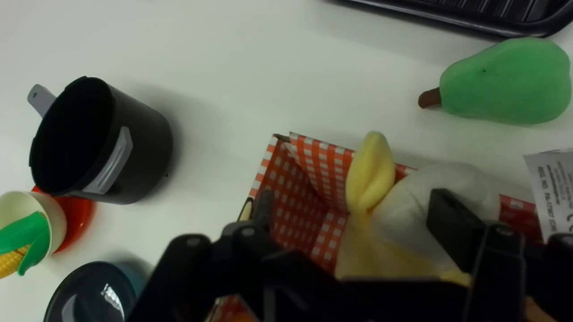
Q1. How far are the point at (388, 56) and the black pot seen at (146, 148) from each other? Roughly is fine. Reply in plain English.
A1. Approximately 25 cm.

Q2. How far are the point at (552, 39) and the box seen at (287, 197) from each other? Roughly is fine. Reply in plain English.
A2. Approximately 26 cm.

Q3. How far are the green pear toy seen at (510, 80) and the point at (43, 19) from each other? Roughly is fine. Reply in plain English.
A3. Approximately 63 cm.

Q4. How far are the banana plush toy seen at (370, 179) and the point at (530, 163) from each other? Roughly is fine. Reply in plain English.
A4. Approximately 8 cm.

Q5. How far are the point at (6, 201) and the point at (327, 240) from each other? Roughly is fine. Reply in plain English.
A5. Approximately 34 cm.

